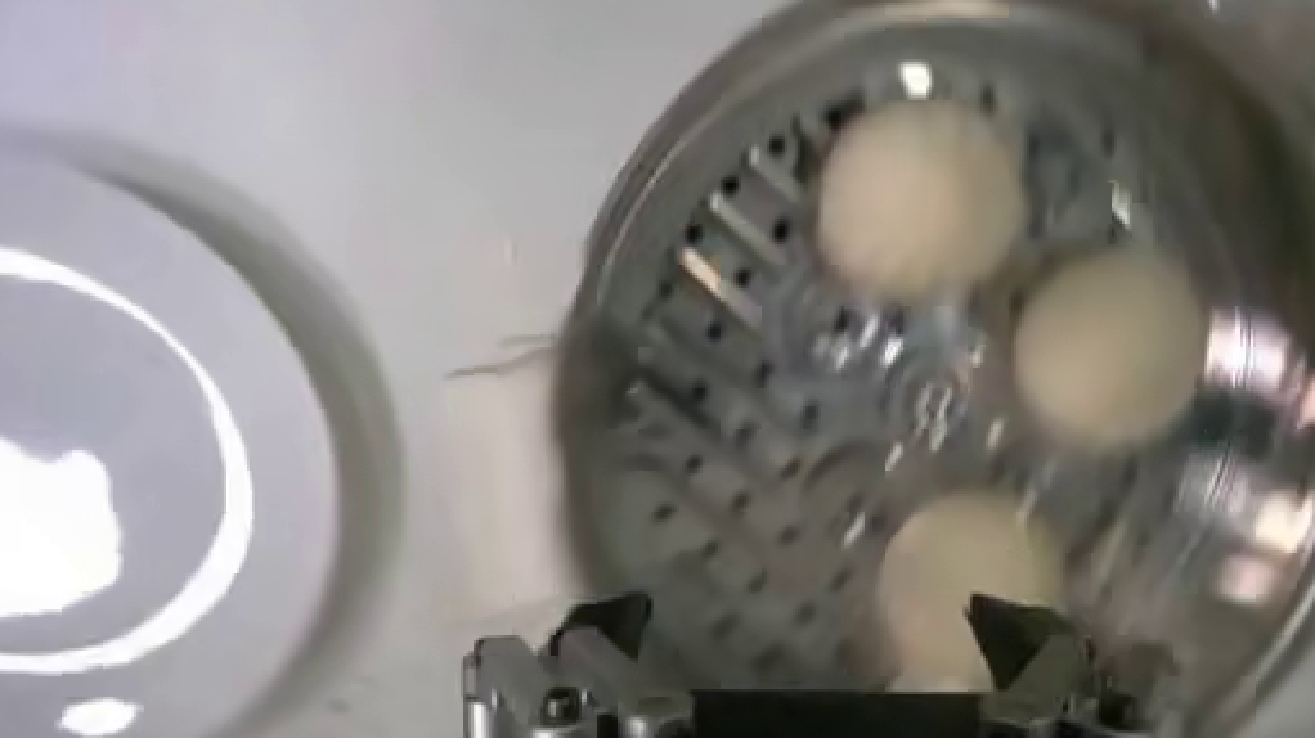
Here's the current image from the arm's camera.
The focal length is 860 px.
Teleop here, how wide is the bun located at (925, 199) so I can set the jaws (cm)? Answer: About 7.5 cm.
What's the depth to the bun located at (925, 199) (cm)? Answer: Roughly 29.4 cm from the viewpoint.
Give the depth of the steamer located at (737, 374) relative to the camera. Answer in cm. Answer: Estimated at 33.7 cm.
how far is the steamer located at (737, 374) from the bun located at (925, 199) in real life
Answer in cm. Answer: Approximately 9.8 cm.
